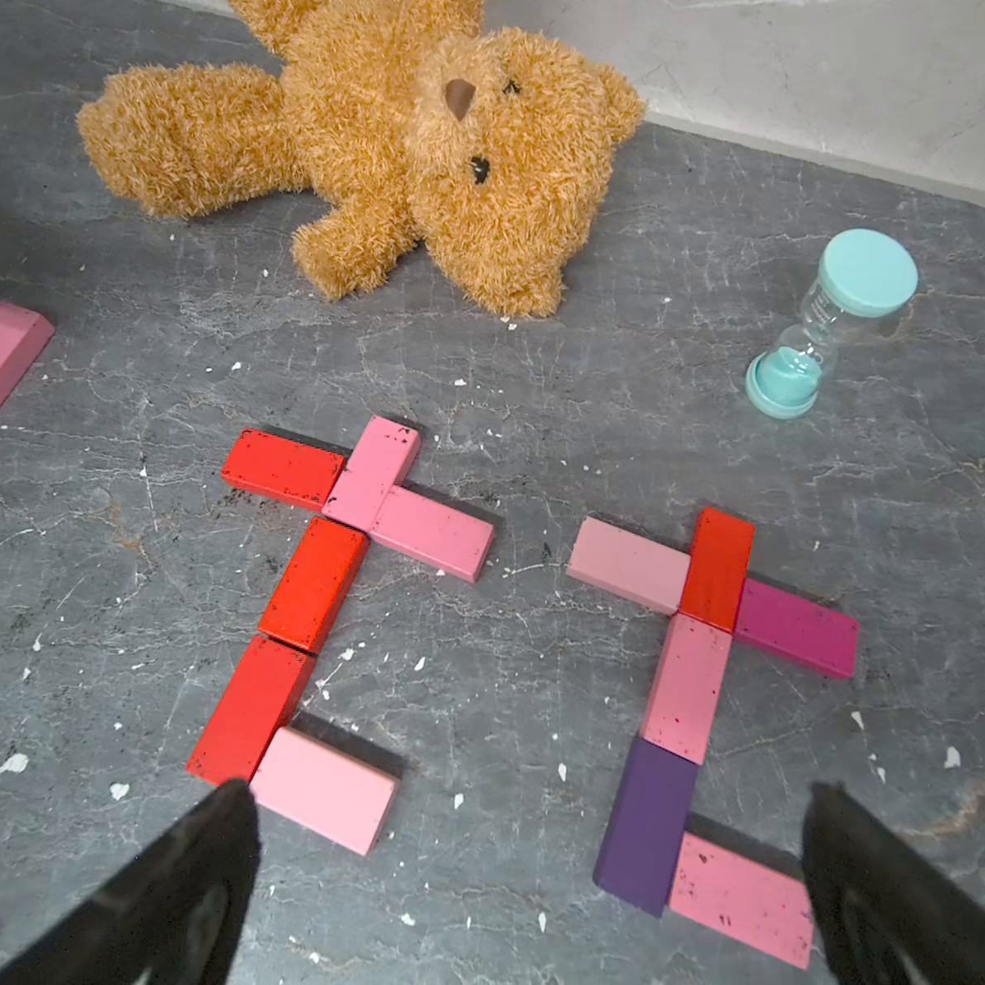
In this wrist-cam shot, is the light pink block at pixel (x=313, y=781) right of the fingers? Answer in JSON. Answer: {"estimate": false}
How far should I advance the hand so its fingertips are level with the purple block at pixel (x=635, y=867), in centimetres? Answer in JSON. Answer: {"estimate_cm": 8.4}
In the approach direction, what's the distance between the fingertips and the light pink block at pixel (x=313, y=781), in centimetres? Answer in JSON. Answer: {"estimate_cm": 10.3}
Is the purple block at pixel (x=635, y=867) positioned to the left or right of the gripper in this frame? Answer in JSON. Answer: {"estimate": "right"}
